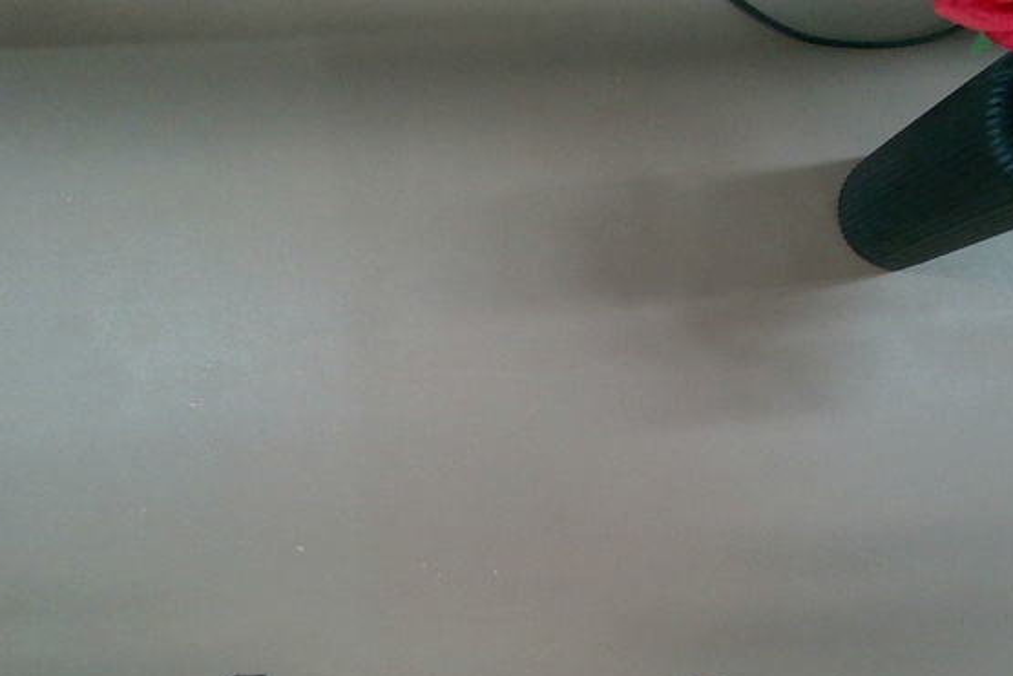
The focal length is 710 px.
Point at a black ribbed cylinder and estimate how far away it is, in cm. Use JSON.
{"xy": [973, 172], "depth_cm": 40.5}
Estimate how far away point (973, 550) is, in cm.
57.8
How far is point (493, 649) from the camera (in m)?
0.578
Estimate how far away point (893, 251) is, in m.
0.524
